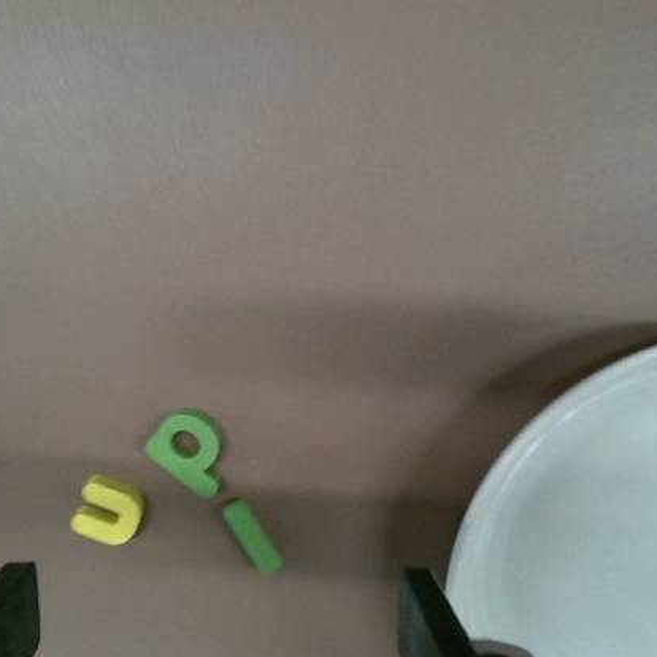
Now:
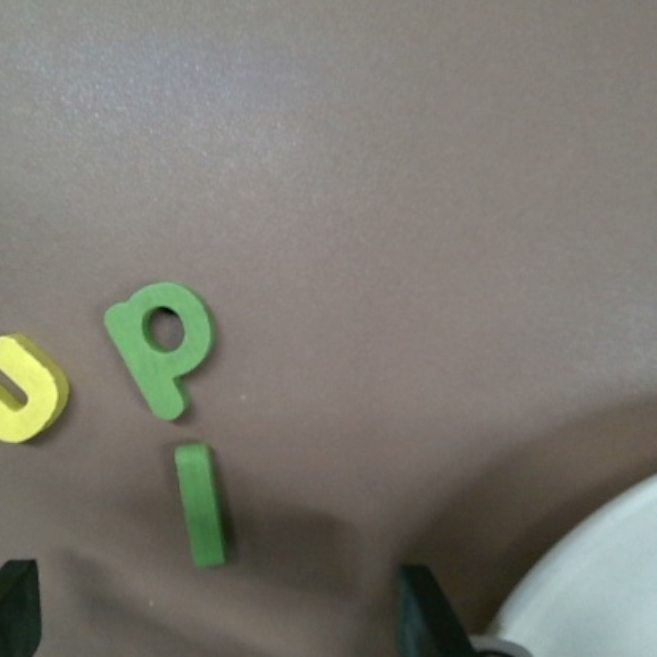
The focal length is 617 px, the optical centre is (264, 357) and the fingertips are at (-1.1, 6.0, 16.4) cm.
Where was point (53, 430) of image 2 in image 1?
[143, 525]
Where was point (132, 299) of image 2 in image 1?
[159, 433]
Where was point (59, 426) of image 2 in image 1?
[145, 521]
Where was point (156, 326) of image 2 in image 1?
[180, 443]
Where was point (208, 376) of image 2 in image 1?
[226, 458]
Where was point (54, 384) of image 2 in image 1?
[133, 501]
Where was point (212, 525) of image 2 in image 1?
[266, 546]
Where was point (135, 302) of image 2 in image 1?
[161, 434]
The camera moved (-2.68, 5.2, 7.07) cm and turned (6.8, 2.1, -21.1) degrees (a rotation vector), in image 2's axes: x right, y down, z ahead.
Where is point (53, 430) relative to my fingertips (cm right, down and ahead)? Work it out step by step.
In image 1: (143, 525)
Lens distortion: small
Without the rotation = (143, 525) rotated by (-6.8, -2.1, 21.1) degrees = (46, 544)
Parallax in y = 544 - 430 = 114 px
Pixels from centre = 544 - 357 = 187 px
Depth = (focal length * move down - pixels from centre * move ahead) / parallax = (617 * 5.2 - 187 * 7.07) / 114 = (3208.4 - 1322.09) / 114 = 1886.31 / 114 = 16.5 cm
Right of the camera = (x - centre x) * depth / focal length = (53 - 264) * 16.5 / 617 = -5.6 cm
Down from the camera = (y - centre y) * depth / focal length = (430 - 357) * 16.5 / 617 = 2.0 cm
Offset = (right, down, depth) - fingertips = (-5.6, 2.0, 16.5) - (-1.1, 6.0, 16.4) = (-4.5, -4.0, 0.1) cm
Would closing now pinch that exact spot? no
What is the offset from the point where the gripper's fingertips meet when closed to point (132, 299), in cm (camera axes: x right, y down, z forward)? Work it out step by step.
In image 1: (159, 433)
Lens distortion: small
Without the rotation = (159, 433) rotated by (-6.8, -2.1, 21.1) degrees = (99, 459)
Parallax in y = 459 - 299 = 160 px
Pixels from centre = 459 - 357 = 102 px
Depth = (focal length * move down - pixels from centre * move ahead) / parallax = (617 * 5.2 - 102 * 7.07) / 160 = (3208.4 - 721.14) / 160 = 2487.26 / 160 = 15.5 cm
Right of the camera = (x - centre x) * depth / focal length = (132 - 264) * 15.5 / 617 = -3.3 cm
Down from the camera = (y - centre y) * depth / focal length = (299 - 357) * 15.5 / 617 = -1.5 cm
Offset = (right, down, depth) - fingertips = (-3.3, -1.5, 15.5) - (-1.1, 6.0, 16.4) = (-2.2, -7.5, -0.9) cm
Would closing now pinch that exact spot? no
